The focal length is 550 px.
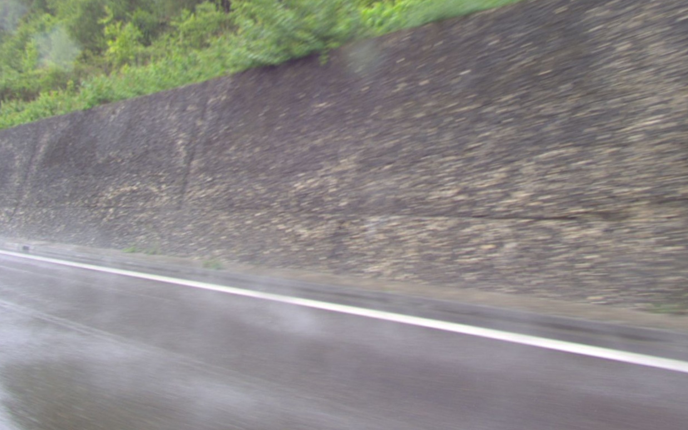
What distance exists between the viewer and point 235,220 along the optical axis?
36.0 feet

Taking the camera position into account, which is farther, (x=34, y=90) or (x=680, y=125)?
(x=34, y=90)

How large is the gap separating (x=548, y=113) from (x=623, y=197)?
58.6 inches

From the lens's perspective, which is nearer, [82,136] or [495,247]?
[495,247]

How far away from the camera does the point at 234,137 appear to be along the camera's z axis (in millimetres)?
11725

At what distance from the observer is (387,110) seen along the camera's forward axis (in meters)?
9.18

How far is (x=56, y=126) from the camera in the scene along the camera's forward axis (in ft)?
59.7

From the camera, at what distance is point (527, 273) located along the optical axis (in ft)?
23.6

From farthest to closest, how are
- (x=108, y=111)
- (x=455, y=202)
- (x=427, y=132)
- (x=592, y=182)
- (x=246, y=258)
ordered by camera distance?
(x=108, y=111) > (x=246, y=258) > (x=427, y=132) > (x=455, y=202) > (x=592, y=182)

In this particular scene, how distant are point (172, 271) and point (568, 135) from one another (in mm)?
7514

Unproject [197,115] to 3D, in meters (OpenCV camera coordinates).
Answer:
(-3.44, -2.26, 12.86)

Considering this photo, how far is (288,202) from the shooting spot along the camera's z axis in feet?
33.0

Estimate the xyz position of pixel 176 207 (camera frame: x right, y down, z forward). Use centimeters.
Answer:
(-379, -16, 1246)

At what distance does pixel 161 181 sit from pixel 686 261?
424 inches

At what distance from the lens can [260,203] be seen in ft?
34.7

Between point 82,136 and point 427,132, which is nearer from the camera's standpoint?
point 427,132

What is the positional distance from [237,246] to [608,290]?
6.70 m

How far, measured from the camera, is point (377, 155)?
9.14m

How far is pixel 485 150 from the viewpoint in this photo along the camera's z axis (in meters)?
7.87

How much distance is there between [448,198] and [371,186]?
54.8 inches

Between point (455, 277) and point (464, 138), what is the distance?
198 cm

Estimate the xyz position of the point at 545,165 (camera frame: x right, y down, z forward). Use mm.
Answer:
(2622, -630, 7306)

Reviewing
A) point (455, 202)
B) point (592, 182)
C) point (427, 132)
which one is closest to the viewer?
point (592, 182)
